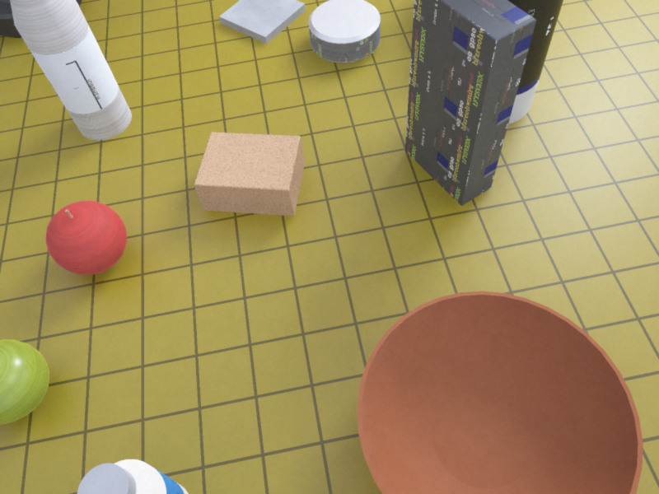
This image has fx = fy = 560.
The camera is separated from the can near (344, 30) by 64.7 cm.
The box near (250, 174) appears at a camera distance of 53.1 cm.
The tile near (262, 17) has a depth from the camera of 71.2 cm.
